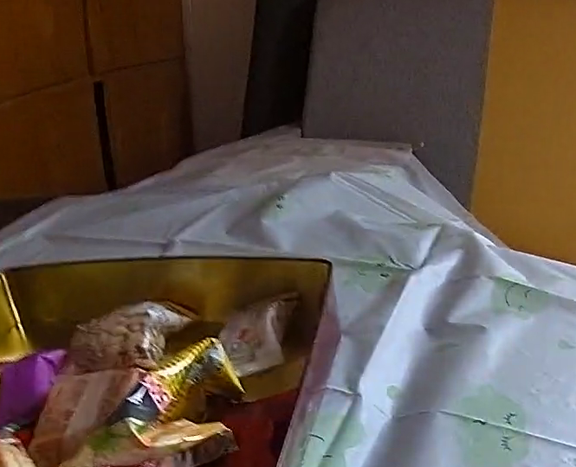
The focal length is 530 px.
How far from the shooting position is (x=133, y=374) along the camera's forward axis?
0.281 metres

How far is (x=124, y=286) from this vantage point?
0.391m

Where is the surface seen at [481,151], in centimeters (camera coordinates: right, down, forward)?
(36.4, -17.6, 98.8)

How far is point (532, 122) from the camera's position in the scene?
3.064 ft

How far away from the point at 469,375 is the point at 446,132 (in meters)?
0.790

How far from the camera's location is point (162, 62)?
147.8 centimetres

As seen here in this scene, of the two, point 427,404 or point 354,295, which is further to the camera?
point 354,295

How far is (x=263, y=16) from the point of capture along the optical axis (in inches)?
49.37

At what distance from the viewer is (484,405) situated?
0.282 meters

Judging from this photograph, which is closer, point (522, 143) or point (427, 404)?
point (427, 404)

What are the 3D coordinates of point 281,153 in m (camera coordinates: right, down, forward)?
(-0.011, -0.139, 0.912)

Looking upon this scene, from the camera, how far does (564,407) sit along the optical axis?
0.914ft

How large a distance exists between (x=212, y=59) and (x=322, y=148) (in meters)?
0.782

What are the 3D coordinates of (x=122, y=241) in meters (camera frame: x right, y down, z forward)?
(-0.177, 0.002, 0.560)

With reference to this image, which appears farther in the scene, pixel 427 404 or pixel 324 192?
pixel 324 192

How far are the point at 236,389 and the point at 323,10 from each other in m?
1.068

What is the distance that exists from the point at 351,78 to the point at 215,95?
610 millimetres

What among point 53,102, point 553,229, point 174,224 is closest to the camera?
point 174,224

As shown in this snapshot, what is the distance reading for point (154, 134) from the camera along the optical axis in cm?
149.3

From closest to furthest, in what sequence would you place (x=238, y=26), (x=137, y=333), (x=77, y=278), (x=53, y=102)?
(x=137, y=333) → (x=77, y=278) → (x=53, y=102) → (x=238, y=26)

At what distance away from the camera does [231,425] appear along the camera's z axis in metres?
0.230

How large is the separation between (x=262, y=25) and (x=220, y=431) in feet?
3.951

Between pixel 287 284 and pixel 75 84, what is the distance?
107.0cm
